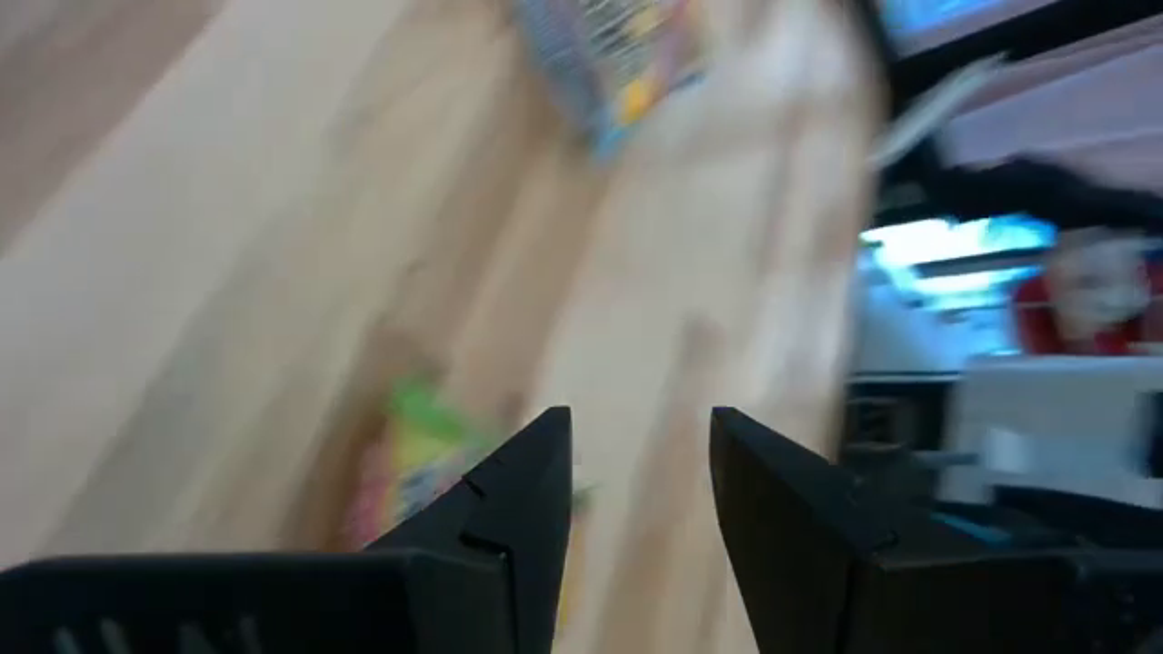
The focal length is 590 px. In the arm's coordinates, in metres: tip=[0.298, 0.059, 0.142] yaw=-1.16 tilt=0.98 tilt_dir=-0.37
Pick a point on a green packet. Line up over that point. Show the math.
Green packet: at (422, 476)
Where the gripper would land: (326, 469)
Offset right in the image ≈ 0.027 m
Offset up in the image ≈ -0.002 m
Image right, in the arm's axes = (cos(yaw), sin(yaw)) = (cos(-1.16), sin(-1.16)) = (0.399, -0.917)
Image up, in the arm's axes = (-sin(yaw), cos(yaw)) = (0.917, 0.399)
Move = offset right · image right + offset up · image up = 0.027 · (0.399, -0.917) + (-0.002) · (0.917, 0.399) = (0.009, -0.026) m
New position = tip + move = (0.298, 0.059) + (0.009, -0.026) = (0.307, 0.033) m
Length of the move = √(0.009² + (-0.026)²) = 0.028 m
Lined up already (within 0.02 m)? 0.028 ≥ 0.02, so no
